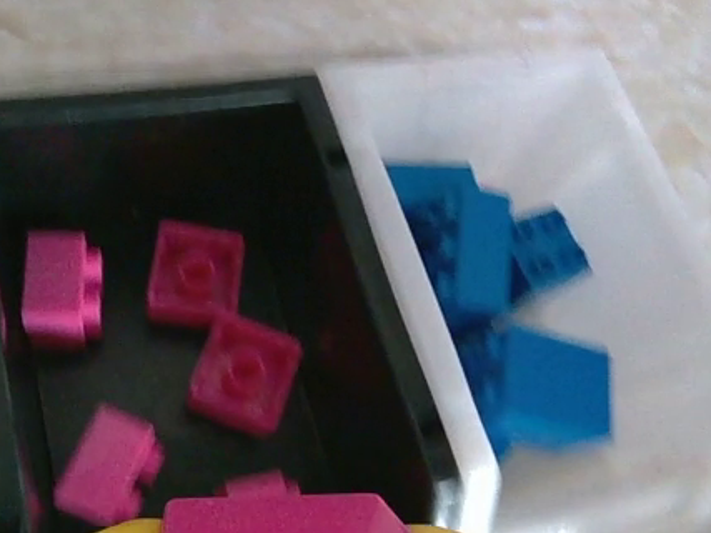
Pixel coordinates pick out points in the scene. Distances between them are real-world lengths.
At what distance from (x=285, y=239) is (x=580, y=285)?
0.423 ft

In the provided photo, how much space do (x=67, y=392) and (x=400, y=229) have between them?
131 millimetres

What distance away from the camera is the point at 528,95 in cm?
26.6

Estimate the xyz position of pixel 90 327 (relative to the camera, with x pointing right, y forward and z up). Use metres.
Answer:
(-0.093, 0.221, -0.021)

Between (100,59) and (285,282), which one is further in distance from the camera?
(100,59)

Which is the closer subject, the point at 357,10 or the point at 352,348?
the point at 352,348

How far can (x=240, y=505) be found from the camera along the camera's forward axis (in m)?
0.083

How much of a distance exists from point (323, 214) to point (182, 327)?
0.078m

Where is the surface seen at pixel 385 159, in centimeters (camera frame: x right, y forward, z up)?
(1.1, 27.0, 4.3)

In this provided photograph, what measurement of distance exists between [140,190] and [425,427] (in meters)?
0.132

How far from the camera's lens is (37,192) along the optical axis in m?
0.212

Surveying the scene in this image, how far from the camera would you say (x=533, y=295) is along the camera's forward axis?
0.267 metres

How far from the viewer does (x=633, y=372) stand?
0.883ft

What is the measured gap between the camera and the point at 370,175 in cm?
21.3

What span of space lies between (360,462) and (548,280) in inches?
4.14

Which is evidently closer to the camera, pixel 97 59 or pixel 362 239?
pixel 362 239

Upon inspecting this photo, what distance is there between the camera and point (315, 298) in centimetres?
23.3

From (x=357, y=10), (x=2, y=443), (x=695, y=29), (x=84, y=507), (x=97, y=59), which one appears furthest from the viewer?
(x=695, y=29)

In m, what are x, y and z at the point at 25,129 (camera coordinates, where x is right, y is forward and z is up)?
(-0.096, 0.185, 0.040)

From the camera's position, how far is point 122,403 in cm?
22.9

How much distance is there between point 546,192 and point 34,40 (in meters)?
0.237

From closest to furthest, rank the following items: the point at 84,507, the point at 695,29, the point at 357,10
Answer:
1. the point at 84,507
2. the point at 357,10
3. the point at 695,29

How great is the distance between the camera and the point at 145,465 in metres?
0.197
